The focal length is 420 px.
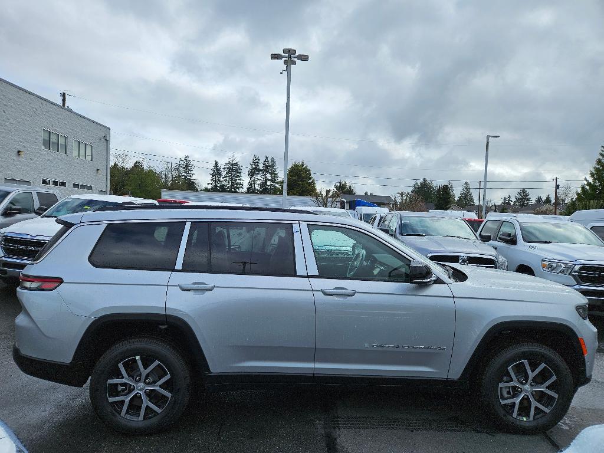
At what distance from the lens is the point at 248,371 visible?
3381mm

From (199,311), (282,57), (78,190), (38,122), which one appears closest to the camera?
(199,311)

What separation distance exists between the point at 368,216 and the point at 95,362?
95.0 ft

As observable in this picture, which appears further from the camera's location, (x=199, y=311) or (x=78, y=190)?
(x=78, y=190)

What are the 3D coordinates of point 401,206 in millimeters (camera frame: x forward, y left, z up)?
(73562, -17342, 3428)

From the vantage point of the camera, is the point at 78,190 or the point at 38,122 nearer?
the point at 38,122

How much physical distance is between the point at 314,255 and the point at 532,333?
196 centimetres

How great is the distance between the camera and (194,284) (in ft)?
10.9

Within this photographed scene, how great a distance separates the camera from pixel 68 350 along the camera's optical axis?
3.28 m

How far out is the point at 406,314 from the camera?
337cm

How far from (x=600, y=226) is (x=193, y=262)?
449 inches

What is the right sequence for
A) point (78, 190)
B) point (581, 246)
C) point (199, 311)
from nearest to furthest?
point (199, 311), point (581, 246), point (78, 190)

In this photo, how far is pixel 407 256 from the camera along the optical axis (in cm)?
353

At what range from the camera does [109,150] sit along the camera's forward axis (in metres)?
34.8

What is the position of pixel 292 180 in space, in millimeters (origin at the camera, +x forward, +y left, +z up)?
(71875, 1549, 7747)

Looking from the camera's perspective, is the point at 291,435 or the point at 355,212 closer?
the point at 291,435

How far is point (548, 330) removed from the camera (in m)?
3.53

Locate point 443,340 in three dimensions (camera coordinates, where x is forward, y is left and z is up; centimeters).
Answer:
(339, -113, -91)

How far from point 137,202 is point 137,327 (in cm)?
920

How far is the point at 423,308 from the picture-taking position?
11.1 ft

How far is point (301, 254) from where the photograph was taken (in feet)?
11.4

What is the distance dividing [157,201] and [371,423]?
1189 cm

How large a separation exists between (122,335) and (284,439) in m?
1.53
